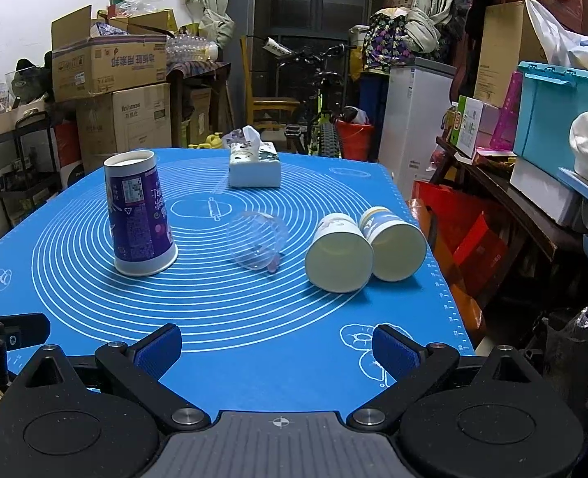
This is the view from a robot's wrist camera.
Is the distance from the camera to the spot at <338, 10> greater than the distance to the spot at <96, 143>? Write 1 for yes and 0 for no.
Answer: 1
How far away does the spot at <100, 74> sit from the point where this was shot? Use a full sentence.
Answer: From the viewpoint of this photo, the spot at <100, 74> is 830 millimetres away.
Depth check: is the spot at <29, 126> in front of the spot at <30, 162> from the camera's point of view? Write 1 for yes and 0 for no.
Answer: 1
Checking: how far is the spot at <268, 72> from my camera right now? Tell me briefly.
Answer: The depth at the spot at <268, 72> is 2862 millimetres.
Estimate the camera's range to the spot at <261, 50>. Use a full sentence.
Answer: The spot at <261, 50> has a depth from the camera of 2494 millimetres.
